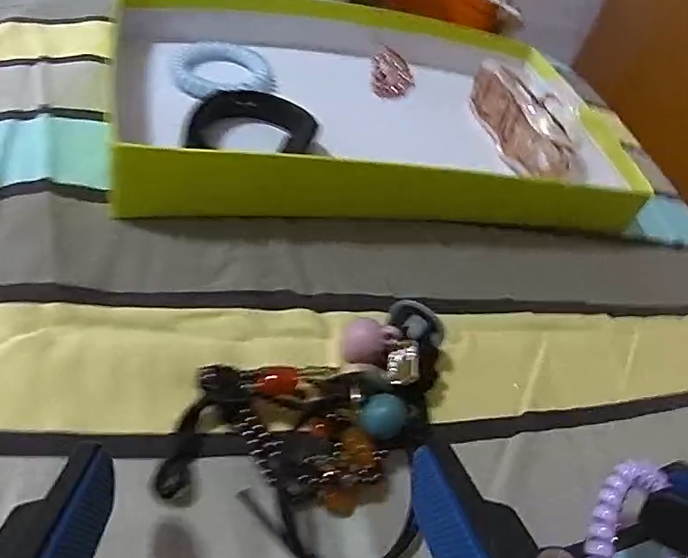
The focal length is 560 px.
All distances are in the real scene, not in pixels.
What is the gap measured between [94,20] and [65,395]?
24.2 centimetres

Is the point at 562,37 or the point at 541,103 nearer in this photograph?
the point at 541,103

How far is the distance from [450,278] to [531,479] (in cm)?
8.6

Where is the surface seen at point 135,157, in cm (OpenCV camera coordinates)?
(-6.8, -4.1, 17.1)

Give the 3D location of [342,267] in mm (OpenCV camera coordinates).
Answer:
(0, -4, 208)

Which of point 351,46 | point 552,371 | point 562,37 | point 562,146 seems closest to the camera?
point 552,371

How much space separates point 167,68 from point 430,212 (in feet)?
0.49

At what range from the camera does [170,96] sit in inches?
9.57

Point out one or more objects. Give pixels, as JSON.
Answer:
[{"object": "black band", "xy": [251, 108]}]

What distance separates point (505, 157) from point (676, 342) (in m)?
0.14

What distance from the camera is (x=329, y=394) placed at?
153mm

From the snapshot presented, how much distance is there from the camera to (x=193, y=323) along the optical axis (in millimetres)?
172

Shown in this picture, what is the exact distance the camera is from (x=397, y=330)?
177 mm

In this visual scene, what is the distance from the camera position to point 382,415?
15.1 centimetres

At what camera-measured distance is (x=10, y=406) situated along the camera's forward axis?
133 millimetres

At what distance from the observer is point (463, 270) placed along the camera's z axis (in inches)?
9.01

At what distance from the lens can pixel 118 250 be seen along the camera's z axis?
180mm

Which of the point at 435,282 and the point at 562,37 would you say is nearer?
the point at 435,282
